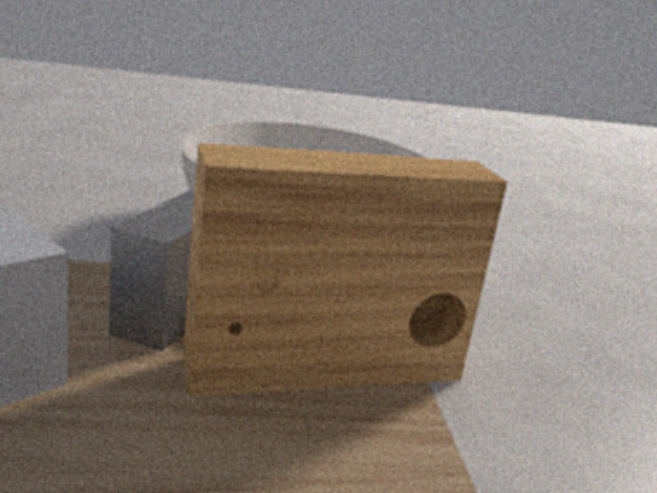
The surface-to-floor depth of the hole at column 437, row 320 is 2.8 centimeters.
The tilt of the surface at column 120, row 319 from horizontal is 90°.
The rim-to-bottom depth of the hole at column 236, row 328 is 1.0 centimeters.
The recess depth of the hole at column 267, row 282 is 0.3 centimeters.
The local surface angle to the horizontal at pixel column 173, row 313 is 90°.
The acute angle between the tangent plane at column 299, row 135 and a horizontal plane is 81°.
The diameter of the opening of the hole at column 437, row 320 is 3.3 centimeters.
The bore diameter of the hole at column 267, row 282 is 1.1 centimeters.
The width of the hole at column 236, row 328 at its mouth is 0.7 centimeters.
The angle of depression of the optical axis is 23°.
